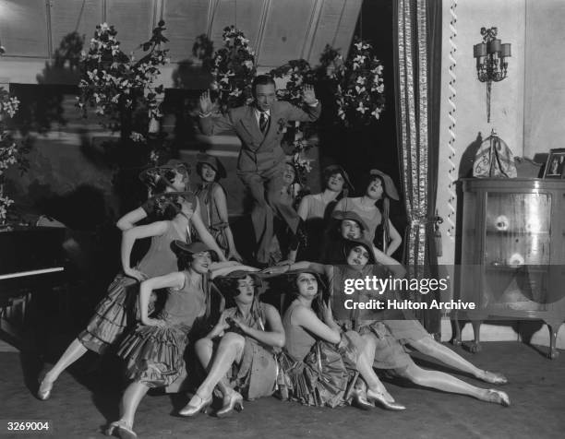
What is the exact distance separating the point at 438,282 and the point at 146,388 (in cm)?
285

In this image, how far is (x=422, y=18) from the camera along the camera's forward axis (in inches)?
237

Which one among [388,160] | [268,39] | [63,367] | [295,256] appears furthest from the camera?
[268,39]

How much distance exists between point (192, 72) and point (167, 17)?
599 mm

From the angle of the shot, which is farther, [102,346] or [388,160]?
[388,160]

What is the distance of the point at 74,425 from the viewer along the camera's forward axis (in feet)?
14.0

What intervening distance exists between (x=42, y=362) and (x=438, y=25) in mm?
4035

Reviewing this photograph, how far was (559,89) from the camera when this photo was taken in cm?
655

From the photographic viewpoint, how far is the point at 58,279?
6.38 metres

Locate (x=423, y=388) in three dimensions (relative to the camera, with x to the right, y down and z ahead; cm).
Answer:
(92, 110, 505)

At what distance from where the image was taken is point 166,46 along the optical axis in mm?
7930

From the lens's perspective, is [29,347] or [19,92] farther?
[19,92]

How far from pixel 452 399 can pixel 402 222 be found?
1966 millimetres

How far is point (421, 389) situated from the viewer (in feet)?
16.5

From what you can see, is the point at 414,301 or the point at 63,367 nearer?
the point at 63,367

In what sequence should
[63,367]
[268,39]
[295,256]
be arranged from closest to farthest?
[63,367] < [295,256] < [268,39]

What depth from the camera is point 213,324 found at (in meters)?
5.04

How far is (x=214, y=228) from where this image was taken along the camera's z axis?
5926 mm

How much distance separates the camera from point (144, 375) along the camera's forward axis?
14.3 ft

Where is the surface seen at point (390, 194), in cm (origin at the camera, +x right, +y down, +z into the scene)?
(81, -19, 580)

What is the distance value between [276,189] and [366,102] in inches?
48.5

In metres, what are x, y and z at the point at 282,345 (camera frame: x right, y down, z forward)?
(0.00, 0.75, 4.64)

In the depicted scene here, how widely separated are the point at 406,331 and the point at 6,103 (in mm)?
4284
